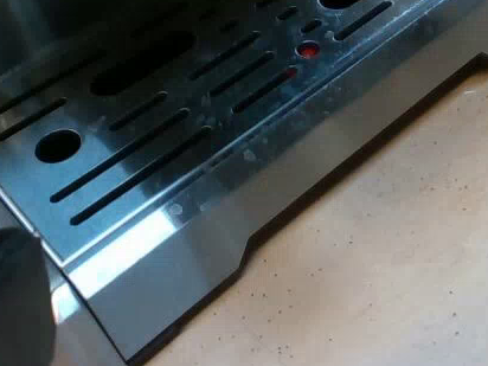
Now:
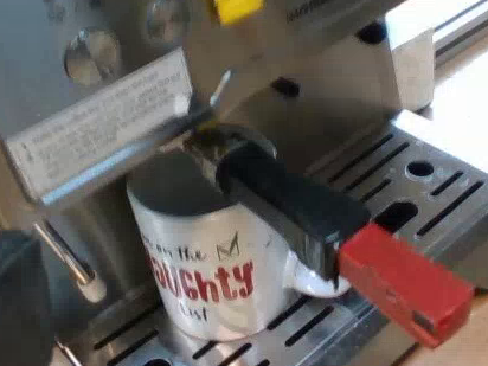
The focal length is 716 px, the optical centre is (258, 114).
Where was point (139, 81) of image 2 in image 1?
out of view
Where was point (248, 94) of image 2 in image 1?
out of view
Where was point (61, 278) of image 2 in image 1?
out of view
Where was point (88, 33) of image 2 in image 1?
out of view
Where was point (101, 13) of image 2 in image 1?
out of view
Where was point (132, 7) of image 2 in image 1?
out of view
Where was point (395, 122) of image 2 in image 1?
out of view
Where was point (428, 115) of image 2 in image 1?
out of view
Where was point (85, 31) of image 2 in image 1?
out of view
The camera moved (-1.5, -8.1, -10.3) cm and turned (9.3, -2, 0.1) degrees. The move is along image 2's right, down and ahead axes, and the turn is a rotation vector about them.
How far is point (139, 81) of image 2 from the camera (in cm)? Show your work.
Match in image 1: out of view, so can't triangulate
Depth by eye ~ 25.4 cm
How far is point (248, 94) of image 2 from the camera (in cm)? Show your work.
Match in image 1: out of view, so can't triangulate
Depth by eye ~ 29.6 cm
